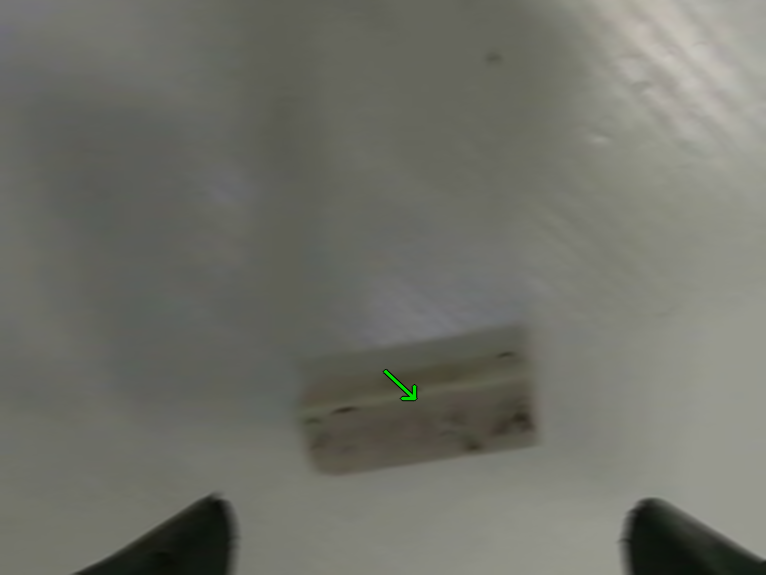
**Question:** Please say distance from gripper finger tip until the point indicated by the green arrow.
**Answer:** around 0.033 m

